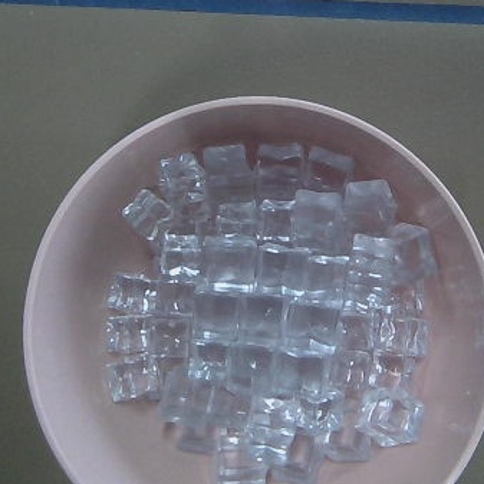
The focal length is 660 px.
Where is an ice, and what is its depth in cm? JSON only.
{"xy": [329, 171], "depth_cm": 33.3}
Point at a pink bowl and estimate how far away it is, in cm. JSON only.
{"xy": [112, 448], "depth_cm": 31.6}
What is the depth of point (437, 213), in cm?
29.7
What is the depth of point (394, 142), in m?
0.28
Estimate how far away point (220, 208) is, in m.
0.33
